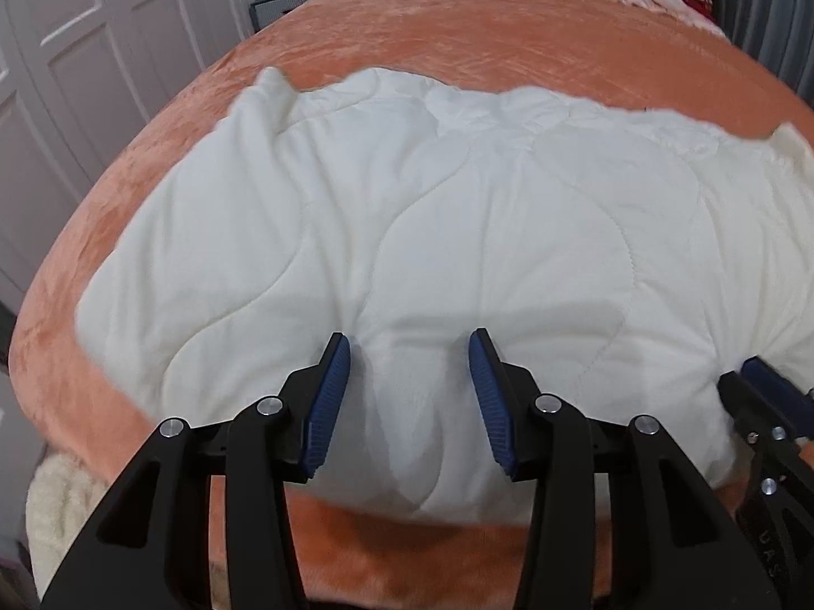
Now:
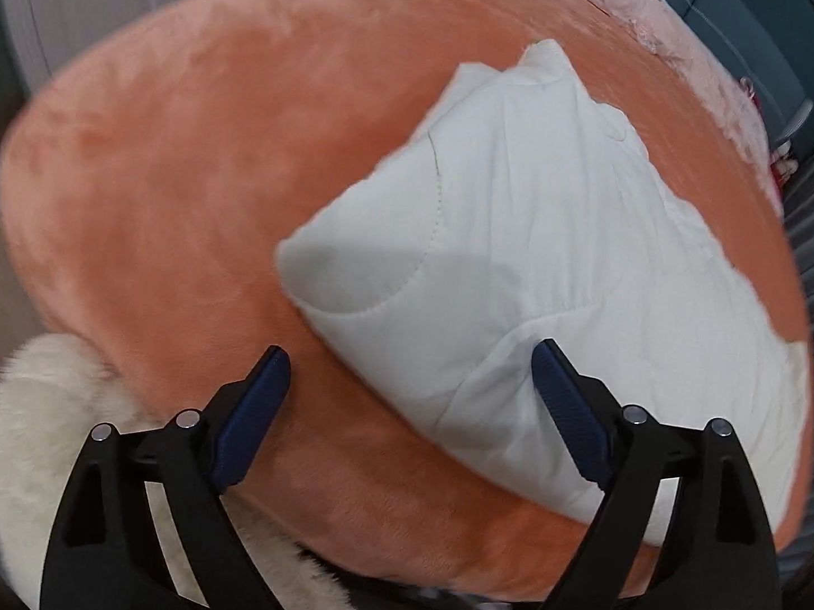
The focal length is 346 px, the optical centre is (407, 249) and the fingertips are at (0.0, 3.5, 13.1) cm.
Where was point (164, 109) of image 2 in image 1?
[70, 298]
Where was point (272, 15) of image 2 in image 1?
[120, 193]
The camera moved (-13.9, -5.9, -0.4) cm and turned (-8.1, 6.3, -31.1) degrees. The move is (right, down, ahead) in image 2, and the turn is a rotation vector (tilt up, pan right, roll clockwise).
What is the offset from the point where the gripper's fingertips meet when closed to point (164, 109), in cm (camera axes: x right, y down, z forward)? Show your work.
Same point in image 1: (70, 298)
Lens distortion: too large to triangulate
Estimated depth: about 14.9 cm
Right of the camera: about -13.9 cm
Down from the camera: about -8.0 cm
From the fingertips = (right, down, depth) - fingertips = (-13.9, -8.0, 14.9) - (0.0, 3.5, 13.1) = (-13.9, -11.5, 1.8) cm
Between the fingers? no
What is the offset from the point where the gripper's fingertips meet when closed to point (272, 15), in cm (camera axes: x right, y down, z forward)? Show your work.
Same point in image 1: (120, 193)
Lens distortion: too large to triangulate
Estimated depth: about 22.1 cm
Right of the camera: about -11.1 cm
Down from the camera: about -19.3 cm
From the fingertips = (right, down, depth) - fingertips = (-11.1, -19.3, 22.1) - (0.0, 3.5, 13.1) = (-11.1, -22.8, 9.0) cm
Between the fingers? no
